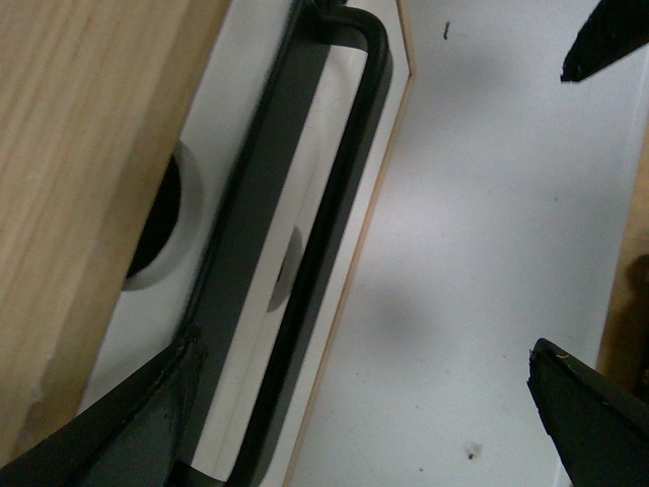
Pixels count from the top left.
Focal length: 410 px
which farther the handle near (345, 183) or the spot at pixel (35, 145)	the handle near (345, 183)
foreground pick, the spot at pixel (450, 181) vs the spot at pixel (169, 388)	the spot at pixel (169, 388)
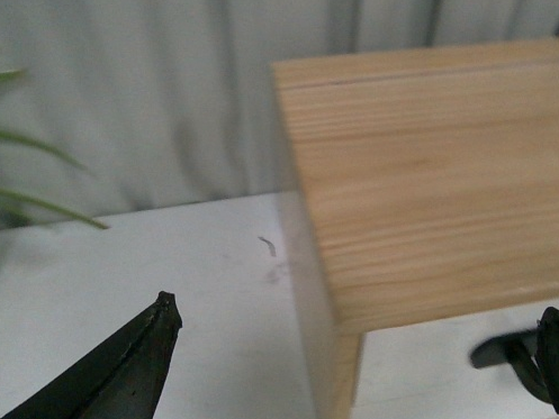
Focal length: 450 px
which farther the wooden cabinet near (467, 169) or the spot at pixel (215, 121)	the spot at pixel (215, 121)
foreground pick, the spot at pixel (279, 399) vs the spot at pixel (396, 415)	the spot at pixel (396, 415)
